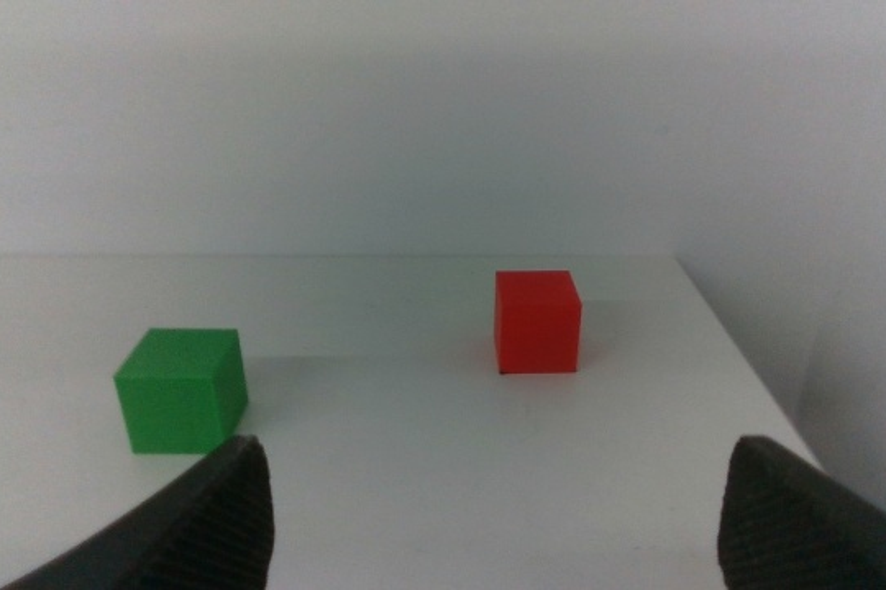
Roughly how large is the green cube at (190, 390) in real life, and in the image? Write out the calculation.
Physical size ~ 6.9 cm
Endpoints: (117, 390), (245, 390)
Apparent size = 245 - 117 = 128 px
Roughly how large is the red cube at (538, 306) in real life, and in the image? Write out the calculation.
Physical size ~ 6.8 cm
Endpoints: (538, 271), (538, 372)
Apparent size = 372 - 271 = 101 px
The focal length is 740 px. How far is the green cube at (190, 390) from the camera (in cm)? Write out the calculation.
Depth = focal length * physical size / apparent size = 740 * 6.9 / 128 = 39.9 cm
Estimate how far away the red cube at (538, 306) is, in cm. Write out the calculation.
Depth = focal length * physical size / apparent size = 740 * 6.8 / 101 = 49.8 cm
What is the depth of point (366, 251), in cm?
64.9
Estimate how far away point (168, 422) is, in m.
0.401
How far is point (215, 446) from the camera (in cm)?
40.3
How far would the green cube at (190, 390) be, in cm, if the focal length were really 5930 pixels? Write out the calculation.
Depth = focal length * physical size / apparent size = 5930 * 6.9 / 128 = 319.7 cm
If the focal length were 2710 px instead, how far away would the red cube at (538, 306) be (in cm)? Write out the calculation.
Depth = focal length * physical size / apparent size = 2710 * 6.8 / 101 = 182.5 cm
